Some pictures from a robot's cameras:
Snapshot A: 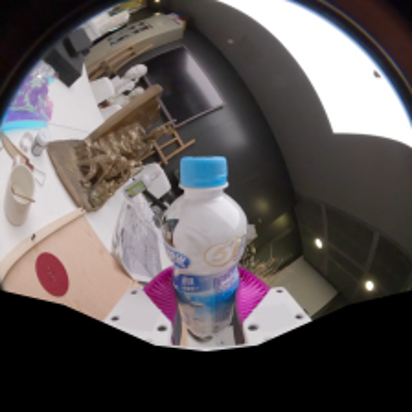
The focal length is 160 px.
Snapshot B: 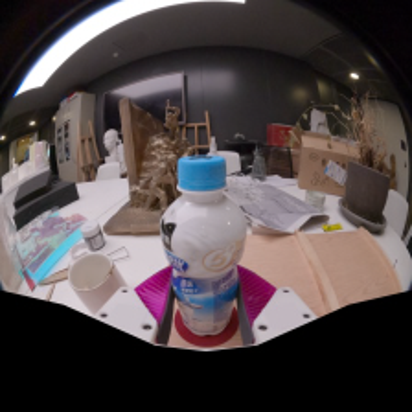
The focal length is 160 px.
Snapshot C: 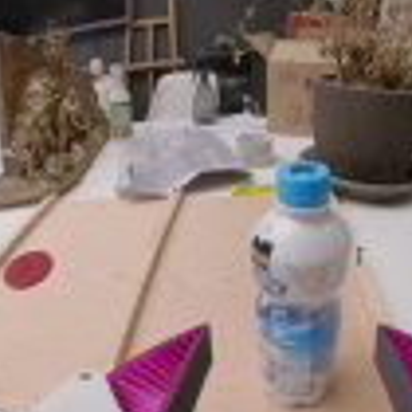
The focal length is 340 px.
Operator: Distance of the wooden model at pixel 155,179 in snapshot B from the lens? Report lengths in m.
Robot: It's 0.41m away.
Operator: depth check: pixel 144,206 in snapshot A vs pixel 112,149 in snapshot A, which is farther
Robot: Pixel 144,206 in snapshot A is farther.
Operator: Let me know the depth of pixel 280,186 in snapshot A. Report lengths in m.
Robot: That's 2.85m.
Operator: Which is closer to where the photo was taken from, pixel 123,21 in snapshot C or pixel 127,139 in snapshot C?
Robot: Looks like pixel 127,139 in snapshot C.
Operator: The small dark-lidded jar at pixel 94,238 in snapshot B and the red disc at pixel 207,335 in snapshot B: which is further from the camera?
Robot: The small dark-lidded jar, it's more distant.
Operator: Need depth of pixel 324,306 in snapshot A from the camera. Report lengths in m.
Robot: Maybe 2.33m.
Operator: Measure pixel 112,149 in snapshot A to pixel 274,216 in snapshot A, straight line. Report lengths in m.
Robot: Around 3.08m, point to point.
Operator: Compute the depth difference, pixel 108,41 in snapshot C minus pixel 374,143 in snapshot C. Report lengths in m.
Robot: Just about 1.90m.
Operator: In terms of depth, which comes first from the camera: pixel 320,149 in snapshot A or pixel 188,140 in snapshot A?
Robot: Pixel 320,149 in snapshot A is nearer the lens.
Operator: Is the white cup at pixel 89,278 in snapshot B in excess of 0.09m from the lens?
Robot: yep
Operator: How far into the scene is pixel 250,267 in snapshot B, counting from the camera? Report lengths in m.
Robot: 0.28m or so.
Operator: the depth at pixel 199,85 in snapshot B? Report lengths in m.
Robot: Its depth is about 1.93m.
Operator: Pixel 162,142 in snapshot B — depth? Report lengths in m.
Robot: I'd say 0.51m.
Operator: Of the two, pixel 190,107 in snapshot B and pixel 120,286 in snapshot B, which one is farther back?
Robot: Pixel 190,107 in snapshot B is the more distant one.
